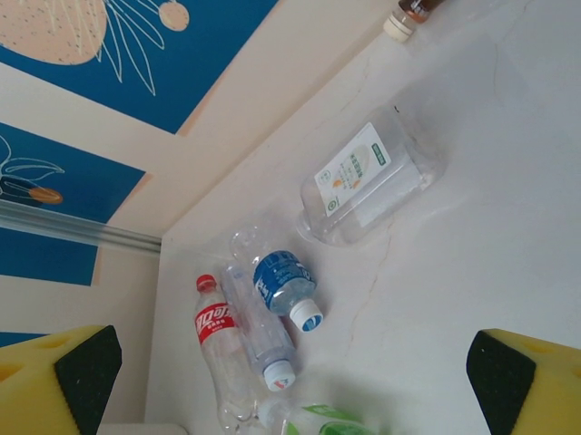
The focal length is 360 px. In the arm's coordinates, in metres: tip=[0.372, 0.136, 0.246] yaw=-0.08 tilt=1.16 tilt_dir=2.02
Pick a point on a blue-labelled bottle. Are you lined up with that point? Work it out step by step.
Blue-labelled bottle: pixel (285, 285)
Where the gripper would land if lowered straight down: (564, 370)
Gap right in the image: about -0.221 m
Gap up in the image: about 0.091 m
Image right, in the arm's axes = (cos(yaw), sin(yaw)) = (cos(-0.08), sin(-0.08)) = (0.997, -0.080)
Image up, in the arm's axes = (-sin(yaw), cos(yaw)) = (0.080, 0.997)
Move = gap right * image right + gap up * image up = -0.221 * (0.997, -0.080) + 0.091 * (0.080, 0.997) = (-0.213, 0.108) m
New position = tip + move = (0.372, 0.136) + (-0.213, 0.108) = (0.159, 0.244) m
Length of the move = sqrt((-0.213)^2 + 0.108^2) = 0.239 m
Lined up (within 0.02 m)? 0.239 >= 0.02, so no
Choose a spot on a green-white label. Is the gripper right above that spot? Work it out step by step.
Green-white label: pixel (364, 158)
Where the gripper would land if lowered straight down: (564, 370)
Gap right in the image: about -0.099 m
Gap up in the image: about 0.192 m
Image right, in the arm's axes = (cos(yaw), sin(yaw)) = (cos(-0.08), sin(-0.08)) = (0.997, -0.080)
Image up, in the arm's axes = (-sin(yaw), cos(yaw)) = (0.080, 0.997)
Move = gap right * image right + gap up * image up = -0.099 * (0.997, -0.080) + 0.192 * (0.080, 0.997) = (-0.083, 0.199) m
New position = tip + move = (0.372, 0.136) + (-0.083, 0.199) = (0.289, 0.335) m
Length of the move = sqrt((-0.083)^2 + 0.199^2) = 0.216 m
Lined up (within 0.02 m)? 0.216 >= 0.02, so no
